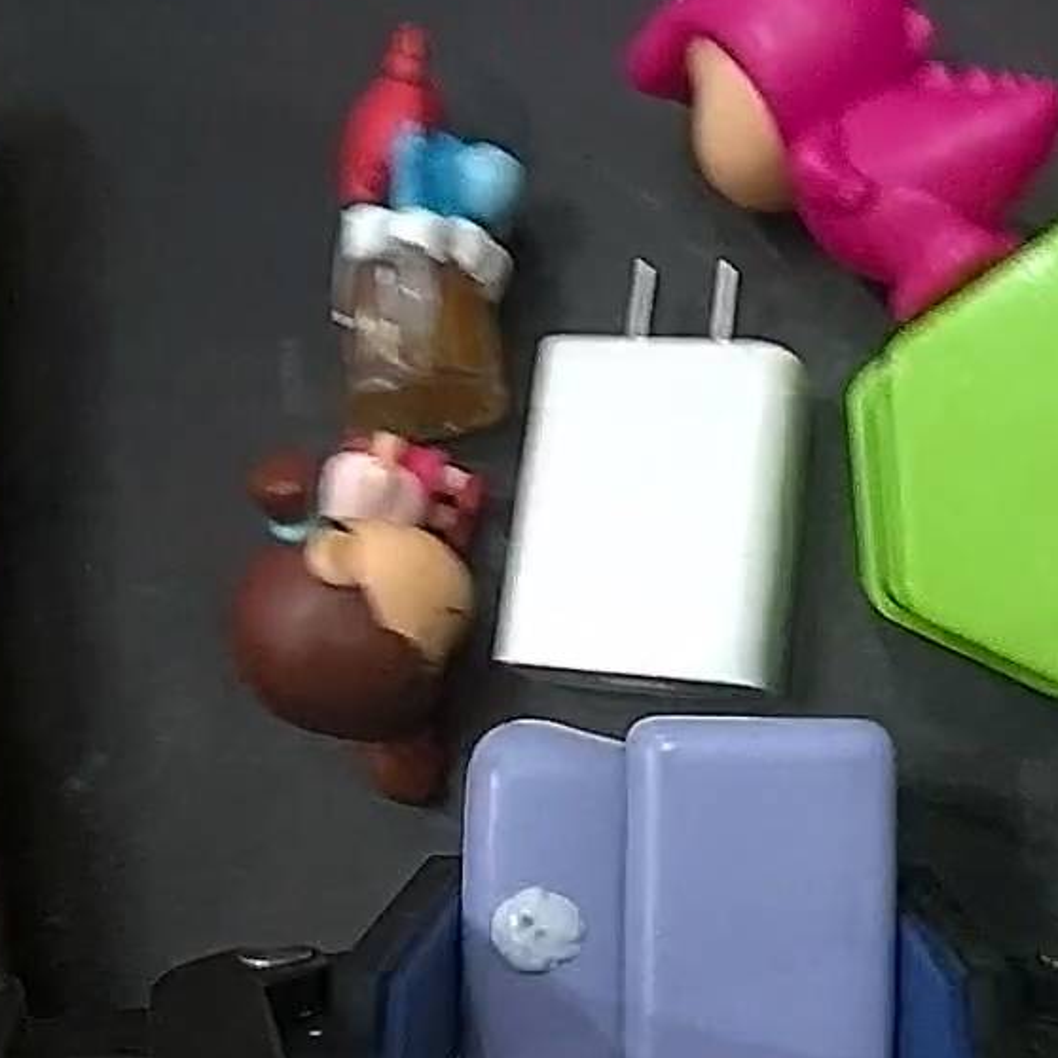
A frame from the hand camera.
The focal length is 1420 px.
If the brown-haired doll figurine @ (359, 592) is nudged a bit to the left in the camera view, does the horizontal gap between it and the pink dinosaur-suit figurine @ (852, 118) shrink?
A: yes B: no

B

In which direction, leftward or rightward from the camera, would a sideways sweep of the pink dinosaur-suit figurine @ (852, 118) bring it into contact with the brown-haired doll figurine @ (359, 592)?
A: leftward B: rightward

A

